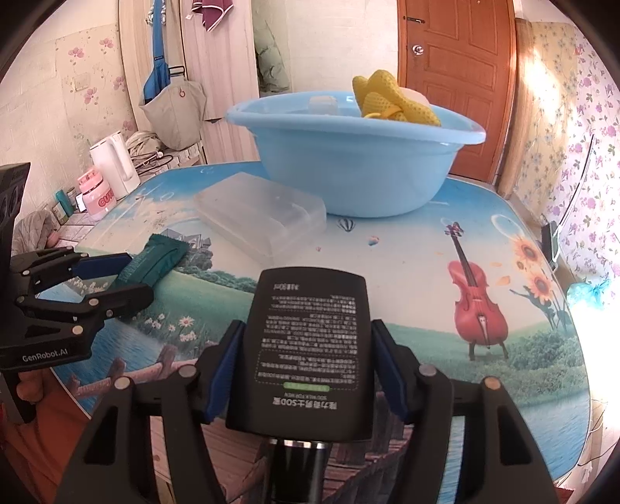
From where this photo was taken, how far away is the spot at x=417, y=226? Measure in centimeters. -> 19.7 cm
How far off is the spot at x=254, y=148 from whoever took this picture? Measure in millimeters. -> 1056 mm
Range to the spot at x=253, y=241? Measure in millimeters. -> 152 mm
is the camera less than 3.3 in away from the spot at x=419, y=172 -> no
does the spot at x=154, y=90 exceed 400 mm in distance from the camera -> yes
